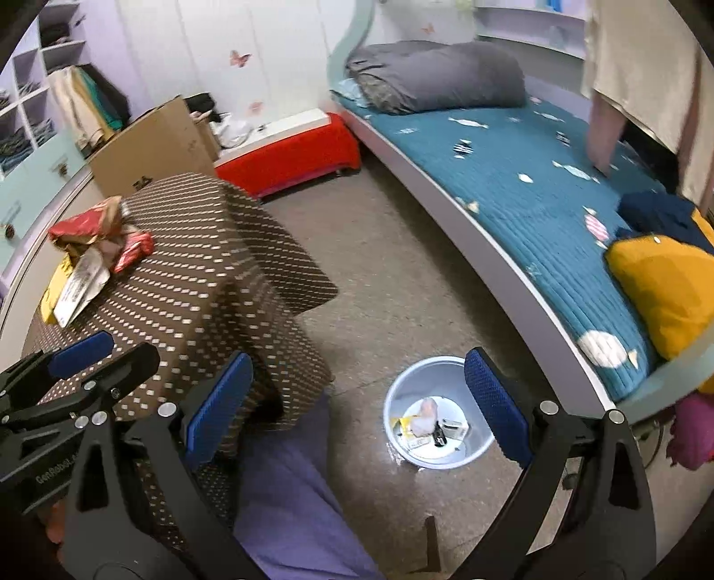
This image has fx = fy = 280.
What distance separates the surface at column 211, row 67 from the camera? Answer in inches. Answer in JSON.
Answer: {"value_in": 42.1}
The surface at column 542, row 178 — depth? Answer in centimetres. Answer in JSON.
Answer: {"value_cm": 64.0}
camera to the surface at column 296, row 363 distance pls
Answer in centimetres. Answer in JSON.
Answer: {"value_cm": 29.0}
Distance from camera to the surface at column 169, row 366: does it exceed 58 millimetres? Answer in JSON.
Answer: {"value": true}
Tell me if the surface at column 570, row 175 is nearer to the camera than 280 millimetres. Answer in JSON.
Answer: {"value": false}
